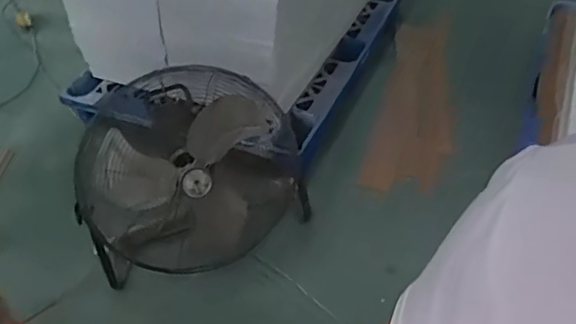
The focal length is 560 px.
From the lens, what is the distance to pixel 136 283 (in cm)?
156.5

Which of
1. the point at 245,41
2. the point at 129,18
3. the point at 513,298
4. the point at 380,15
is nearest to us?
the point at 513,298

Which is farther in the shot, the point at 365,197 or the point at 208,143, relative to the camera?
the point at 365,197

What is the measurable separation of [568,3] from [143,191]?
5.670 ft

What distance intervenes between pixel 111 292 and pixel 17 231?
63.1cm

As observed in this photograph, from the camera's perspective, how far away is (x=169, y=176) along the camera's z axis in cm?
138.7

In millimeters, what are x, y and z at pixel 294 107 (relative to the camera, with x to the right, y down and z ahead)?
(20, -181, 1856)

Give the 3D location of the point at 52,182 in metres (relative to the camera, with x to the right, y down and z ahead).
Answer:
(-0.865, 0.076, 2.044)

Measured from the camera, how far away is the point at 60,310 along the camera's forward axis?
5.069 ft

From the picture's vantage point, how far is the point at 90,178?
1314 millimetres

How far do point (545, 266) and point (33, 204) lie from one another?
6.692ft

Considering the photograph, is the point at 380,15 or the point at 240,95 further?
the point at 380,15

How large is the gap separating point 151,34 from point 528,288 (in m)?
1.62

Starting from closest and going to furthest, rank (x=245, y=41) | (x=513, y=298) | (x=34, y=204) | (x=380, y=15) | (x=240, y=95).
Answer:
1. (x=513, y=298)
2. (x=240, y=95)
3. (x=245, y=41)
4. (x=34, y=204)
5. (x=380, y=15)

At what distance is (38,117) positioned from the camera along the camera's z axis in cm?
222.9

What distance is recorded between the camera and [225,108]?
4.568 feet

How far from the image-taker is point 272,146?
1.68 metres

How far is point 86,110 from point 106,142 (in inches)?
28.69

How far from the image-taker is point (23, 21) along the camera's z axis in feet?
8.36

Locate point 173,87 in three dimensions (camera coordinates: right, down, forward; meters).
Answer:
(-0.284, -0.183, 1.378)

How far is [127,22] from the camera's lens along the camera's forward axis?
172.4 cm

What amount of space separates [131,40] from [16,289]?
940 mm

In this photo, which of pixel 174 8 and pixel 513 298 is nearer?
pixel 513 298
